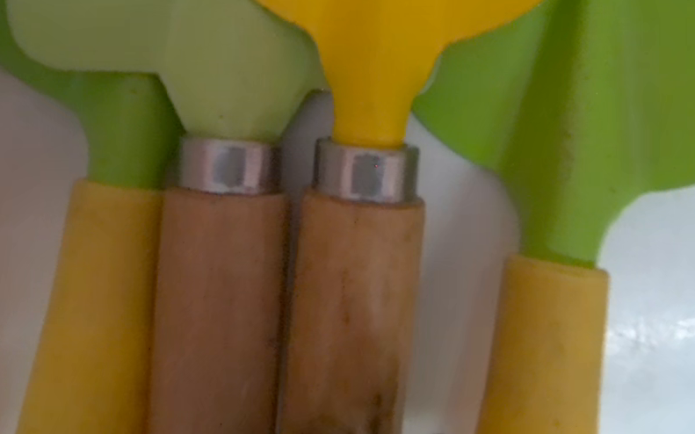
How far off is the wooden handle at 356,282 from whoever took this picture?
About 92 mm.
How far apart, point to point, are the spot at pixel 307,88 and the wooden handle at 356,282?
About 31 mm.
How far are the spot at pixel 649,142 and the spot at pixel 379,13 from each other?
About 48 mm.
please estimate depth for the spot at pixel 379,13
About 85 mm.
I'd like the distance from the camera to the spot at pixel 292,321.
About 99 mm.
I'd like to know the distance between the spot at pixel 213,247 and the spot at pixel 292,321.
About 17 mm.
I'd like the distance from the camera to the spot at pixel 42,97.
About 111 mm.
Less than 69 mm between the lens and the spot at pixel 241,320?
No.
